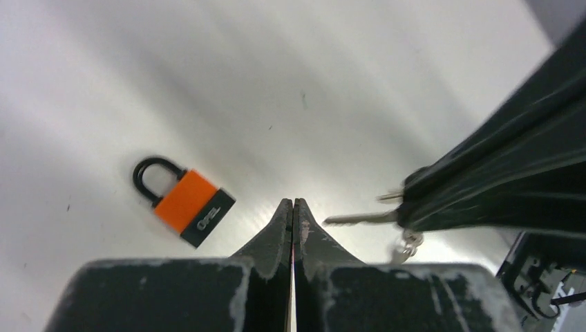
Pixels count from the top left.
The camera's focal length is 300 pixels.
In the camera's frame, with x right, y down, z forward, what is the (x, y, z) position of the thin key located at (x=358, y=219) in mm? (60, 51, 291)
Where would the orange padlock be in the camera's coordinate system (x right, y down, z forward)? Give x, y, z in mm. (-75, 29, 216)
